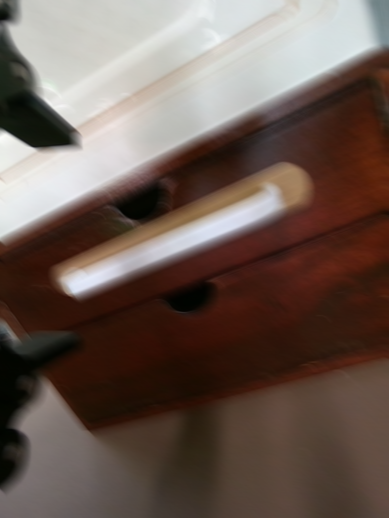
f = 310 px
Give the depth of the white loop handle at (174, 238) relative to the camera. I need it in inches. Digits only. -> 7.9
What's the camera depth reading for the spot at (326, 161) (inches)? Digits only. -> 7.9
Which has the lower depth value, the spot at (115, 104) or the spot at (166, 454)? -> spot at (115, 104)
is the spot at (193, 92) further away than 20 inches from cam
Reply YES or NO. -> NO
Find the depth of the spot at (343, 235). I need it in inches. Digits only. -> 8.4
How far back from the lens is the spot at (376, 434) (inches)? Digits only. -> 7.8
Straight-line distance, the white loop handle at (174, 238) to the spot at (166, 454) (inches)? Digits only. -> 7.3
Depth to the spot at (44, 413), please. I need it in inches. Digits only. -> 16.1
